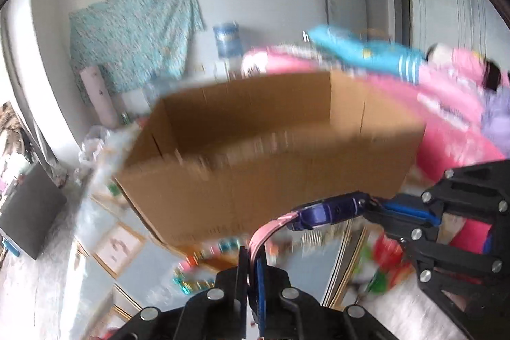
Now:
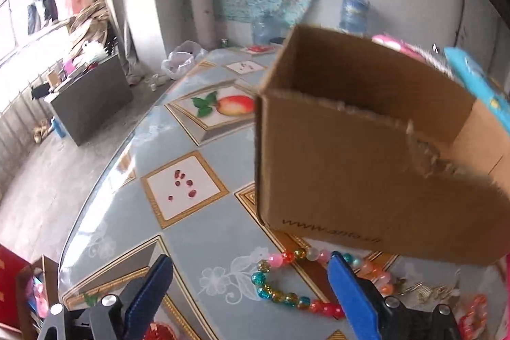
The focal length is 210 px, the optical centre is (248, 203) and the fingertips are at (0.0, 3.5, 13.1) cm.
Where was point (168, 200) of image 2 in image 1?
[113, 260]
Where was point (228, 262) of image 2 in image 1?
[158, 280]
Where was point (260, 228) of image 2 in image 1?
[169, 251]
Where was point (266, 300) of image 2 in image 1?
[188, 292]
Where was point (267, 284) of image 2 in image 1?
[185, 282]
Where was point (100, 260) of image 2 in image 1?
[86, 317]
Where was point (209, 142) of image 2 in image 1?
[125, 212]
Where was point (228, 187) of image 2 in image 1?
[145, 236]
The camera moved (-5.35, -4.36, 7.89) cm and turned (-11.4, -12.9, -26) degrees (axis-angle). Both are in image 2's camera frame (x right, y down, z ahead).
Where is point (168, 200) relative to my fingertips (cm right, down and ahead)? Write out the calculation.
In image 1: (113, 260)
Lens distortion: noticeable, but triangulation still works here
With the camera's turn undone = (113, 260) rotated by (11.4, 12.9, 26) degrees = (171, 167)
Disparity in y = 167 - 200 = -33 px
Pixels from centre = 167 - 203 = -36 px
Depth = (focal length * move down - pixels from centre * move ahead) / disparity = (210 * (-4.36) - (-36) * 7.89) / (-33) = (-915.6 - (-284.04)) / (-33) = -631.56 / (-33) = 19.1 cm
Right of the camera: about -7.6 cm
Down from the camera: about -0.3 cm
From the fingertips = (right, down, depth) - fingertips = (-7.6, -0.3, 19.1) - (0.0, 3.5, 13.1) = (-7.6, -3.8, 6.0) cm
Would the fingertips close on that exact spot? no
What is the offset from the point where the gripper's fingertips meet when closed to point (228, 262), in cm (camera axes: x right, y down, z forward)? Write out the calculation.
In image 1: (158, 280)
Lens distortion: noticeable, but triangulation still works here
With the camera's turn undone = (158, 280) rotated by (11.4, 12.9, 26) degrees = (198, 201)
Disparity in y = 201 - 262 = -61 px
Pixels from centre = 201 - 203 = -2 px
Depth = (focal length * move down - pixels from centre * move ahead) / disparity = (210 * (-4.36) - (-2) * 7.89) / (-61) = (-915.6 - (-15.78)) / (-61) = -899.82 / (-61) = 14.8 cm
Right of the camera = (x - centre x) * depth / focal length = (228 - 248) * 14.8 / 210 = -1.4 cm
Down from the camera = (y - centre y) * depth / focal length = (262 - 203) * 14.8 / 210 = 4.2 cm
From the fingertips = (right, down, depth) - fingertips = (-1.4, 4.2, 14.8) - (0.0, 3.5, 13.1) = (-1.4, 0.7, 1.7) cm
Would the fingertips close on that exact spot? maybe
